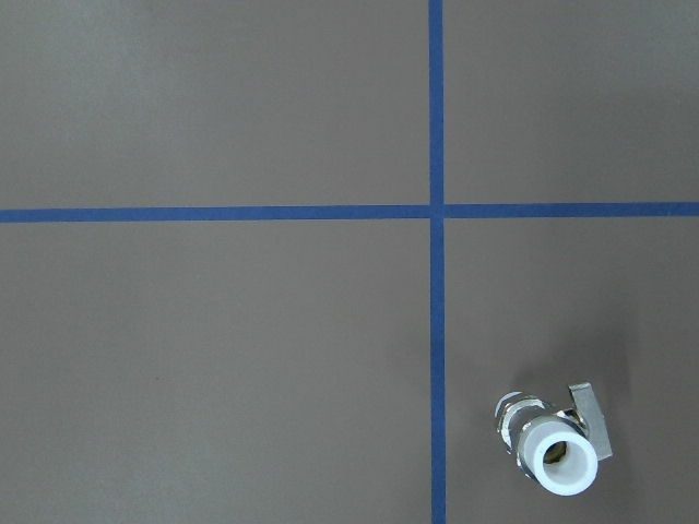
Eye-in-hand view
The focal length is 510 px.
Is it more than 20 cm from the camera to the spot at pixel <163, 312>?
yes

What's the depth to the spot at pixel <542, 119>?
approx. 36.4 cm

Distance from the spot at pixel <542, 119> to the spot at pixel <639, 115>?
approx. 6.8 cm

How far away from the viewer does the spot at pixel <554, 87> sit?
approx. 36.4 cm

